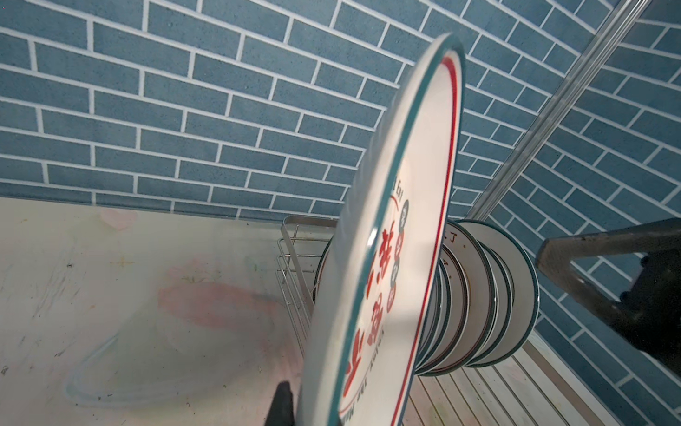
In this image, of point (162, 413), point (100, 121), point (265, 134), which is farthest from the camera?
point (265, 134)

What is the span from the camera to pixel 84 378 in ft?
0.935

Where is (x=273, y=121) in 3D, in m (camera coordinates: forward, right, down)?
(0.526, -0.119, -0.146)

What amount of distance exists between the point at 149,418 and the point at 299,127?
442 millimetres

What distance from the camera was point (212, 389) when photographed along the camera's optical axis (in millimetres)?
338

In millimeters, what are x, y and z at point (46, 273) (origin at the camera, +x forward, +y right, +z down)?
(344, -369, 70)

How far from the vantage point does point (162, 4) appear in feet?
1.224

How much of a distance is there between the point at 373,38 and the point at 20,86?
1.659ft

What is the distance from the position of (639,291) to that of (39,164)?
0.646m

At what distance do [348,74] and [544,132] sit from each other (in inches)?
20.67

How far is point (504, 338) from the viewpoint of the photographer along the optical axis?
42.4cm

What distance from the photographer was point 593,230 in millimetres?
719

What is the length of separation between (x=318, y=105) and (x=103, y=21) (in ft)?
1.056

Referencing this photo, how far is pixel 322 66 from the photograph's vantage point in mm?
509

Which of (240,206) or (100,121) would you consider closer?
(100,121)

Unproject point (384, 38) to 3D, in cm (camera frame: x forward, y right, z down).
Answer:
(52.7, 6.8, -26.7)

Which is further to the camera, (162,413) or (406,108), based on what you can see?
(162,413)

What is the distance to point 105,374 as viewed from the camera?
0.297 m

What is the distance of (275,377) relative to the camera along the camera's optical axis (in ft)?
1.249

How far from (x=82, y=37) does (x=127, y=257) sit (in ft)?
0.904

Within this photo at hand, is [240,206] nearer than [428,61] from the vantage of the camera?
No

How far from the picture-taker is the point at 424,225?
0.670 feet

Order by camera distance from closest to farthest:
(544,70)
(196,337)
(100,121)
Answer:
(196,337)
(100,121)
(544,70)
